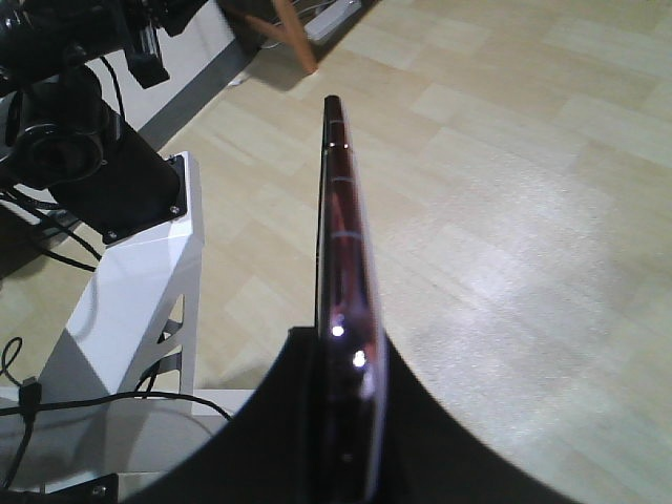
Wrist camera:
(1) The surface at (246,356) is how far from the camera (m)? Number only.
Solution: 1.267
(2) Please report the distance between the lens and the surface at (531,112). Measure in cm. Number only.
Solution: 138.7
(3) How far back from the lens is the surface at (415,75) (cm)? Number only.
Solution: 158.1
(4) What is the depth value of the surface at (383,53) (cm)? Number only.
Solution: 167.0
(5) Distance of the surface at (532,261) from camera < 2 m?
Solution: yes
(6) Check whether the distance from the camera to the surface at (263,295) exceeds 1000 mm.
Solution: yes
